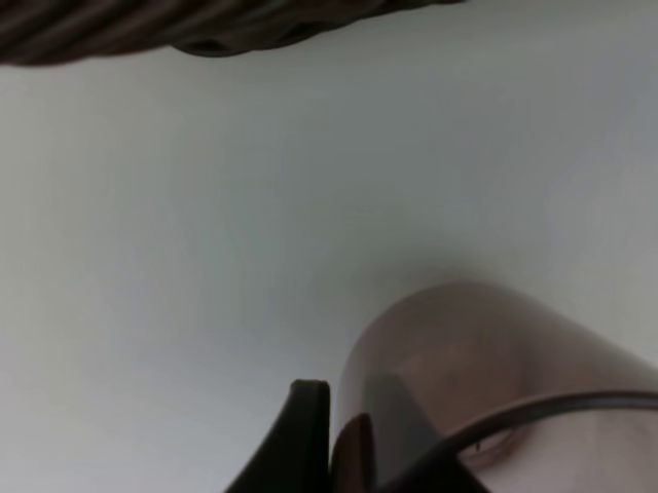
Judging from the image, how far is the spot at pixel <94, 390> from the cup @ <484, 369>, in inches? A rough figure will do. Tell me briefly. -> Measured point to point, the spot at pixel <94, 390> and the cup @ <484, 369> are 4 in apart.
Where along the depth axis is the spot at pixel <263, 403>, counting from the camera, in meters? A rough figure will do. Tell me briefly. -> The spot at pixel <263, 403> appears at a camera distance of 0.18 m.
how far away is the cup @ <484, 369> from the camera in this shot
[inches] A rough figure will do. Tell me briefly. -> The distance between the lens and the cup @ <484, 369> is 7 in.
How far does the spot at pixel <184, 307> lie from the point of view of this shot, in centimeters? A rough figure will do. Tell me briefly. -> The spot at pixel <184, 307> appears at a camera distance of 18 cm.
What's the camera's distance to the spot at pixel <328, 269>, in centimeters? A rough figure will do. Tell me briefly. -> The spot at pixel <328, 269> has a depth from the camera of 18 cm.
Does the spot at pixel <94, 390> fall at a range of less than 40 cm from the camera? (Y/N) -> Y
